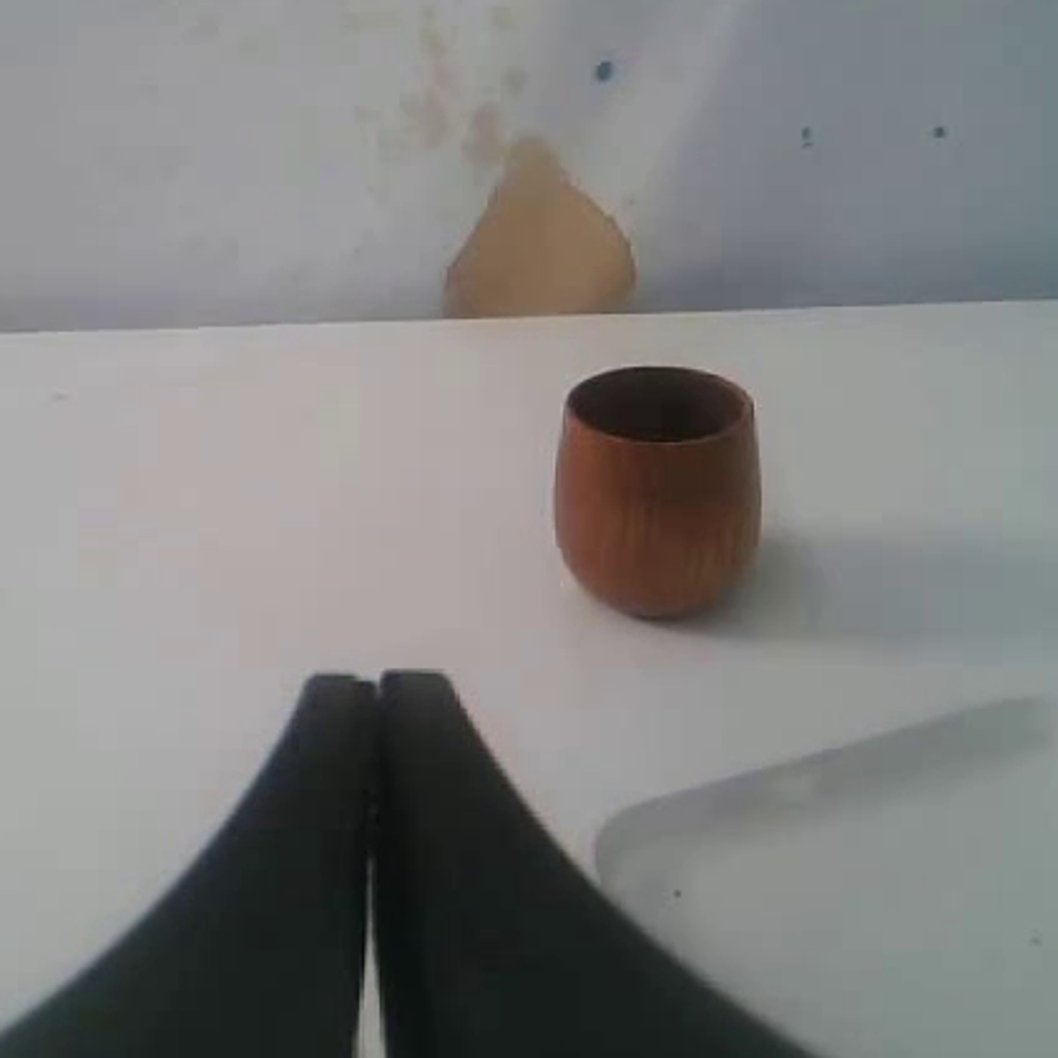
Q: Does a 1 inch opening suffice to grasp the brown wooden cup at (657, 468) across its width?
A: no
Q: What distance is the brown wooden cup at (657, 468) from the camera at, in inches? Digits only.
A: 16
